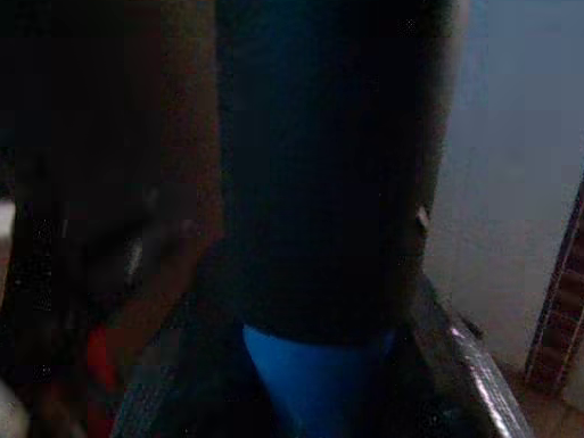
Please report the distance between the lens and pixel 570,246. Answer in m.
0.722 metres
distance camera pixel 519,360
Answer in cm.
92.1 centimetres
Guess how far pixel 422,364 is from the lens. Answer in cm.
6.2 centimetres
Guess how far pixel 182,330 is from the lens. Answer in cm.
6.4 centimetres
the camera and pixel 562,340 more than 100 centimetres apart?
no
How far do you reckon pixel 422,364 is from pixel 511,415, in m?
0.012 metres
